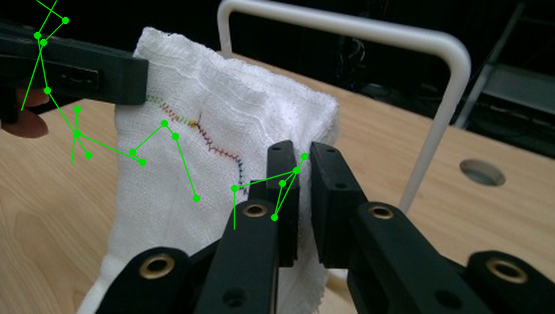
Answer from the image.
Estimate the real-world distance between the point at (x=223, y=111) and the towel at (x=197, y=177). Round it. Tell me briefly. The distance is about 4 centimeters.
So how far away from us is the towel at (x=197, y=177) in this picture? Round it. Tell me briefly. It's about 14 centimeters away.
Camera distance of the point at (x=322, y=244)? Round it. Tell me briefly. Approximately 8 centimeters.
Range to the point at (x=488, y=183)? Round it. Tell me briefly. 34 centimeters from the camera.
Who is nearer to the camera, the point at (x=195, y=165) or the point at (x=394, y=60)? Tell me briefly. It looks like the point at (x=195, y=165) is nearer.
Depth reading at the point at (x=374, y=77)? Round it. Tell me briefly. It's 198 centimeters away.
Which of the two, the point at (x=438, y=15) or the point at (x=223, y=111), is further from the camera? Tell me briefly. My answer is the point at (x=438, y=15).
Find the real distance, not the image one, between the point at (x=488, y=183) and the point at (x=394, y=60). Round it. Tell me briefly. It comes to 154 centimeters.
